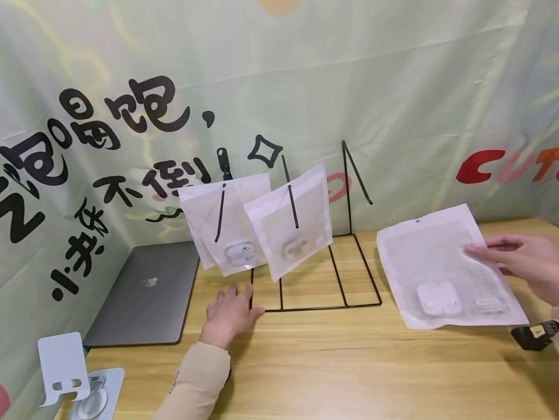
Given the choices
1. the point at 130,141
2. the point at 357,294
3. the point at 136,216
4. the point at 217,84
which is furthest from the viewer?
the point at 136,216

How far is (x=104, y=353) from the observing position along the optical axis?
1.664 ft

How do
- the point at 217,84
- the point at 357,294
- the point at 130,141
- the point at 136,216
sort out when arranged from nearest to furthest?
the point at 217,84
the point at 130,141
the point at 357,294
the point at 136,216

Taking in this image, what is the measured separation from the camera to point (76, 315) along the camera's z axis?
48.9 centimetres

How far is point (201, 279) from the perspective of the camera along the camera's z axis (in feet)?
2.12

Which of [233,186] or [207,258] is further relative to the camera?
[207,258]

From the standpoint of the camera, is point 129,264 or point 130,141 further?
point 129,264

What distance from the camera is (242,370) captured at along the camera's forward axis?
1.549 feet

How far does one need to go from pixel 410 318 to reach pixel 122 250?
0.67 meters

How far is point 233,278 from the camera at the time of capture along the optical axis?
63.2 cm

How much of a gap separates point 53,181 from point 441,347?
736 millimetres

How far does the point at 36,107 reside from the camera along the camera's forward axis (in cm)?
41.5

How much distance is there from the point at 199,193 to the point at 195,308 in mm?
298

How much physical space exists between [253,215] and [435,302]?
0.35 metres

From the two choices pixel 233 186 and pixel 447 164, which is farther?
pixel 447 164

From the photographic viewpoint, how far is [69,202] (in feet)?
1.62

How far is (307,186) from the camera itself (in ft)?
1.52

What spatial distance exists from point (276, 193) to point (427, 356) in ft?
1.24

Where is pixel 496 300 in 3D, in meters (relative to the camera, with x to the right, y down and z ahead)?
(0.333, 0.156, 0.469)

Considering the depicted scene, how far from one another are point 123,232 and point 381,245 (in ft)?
2.09

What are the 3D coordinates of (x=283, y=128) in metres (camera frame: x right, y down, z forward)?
(0.007, -0.167, 0.509)

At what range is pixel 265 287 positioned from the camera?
60.6 centimetres

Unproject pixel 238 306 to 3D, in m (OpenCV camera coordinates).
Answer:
(-0.072, 0.189, 0.479)
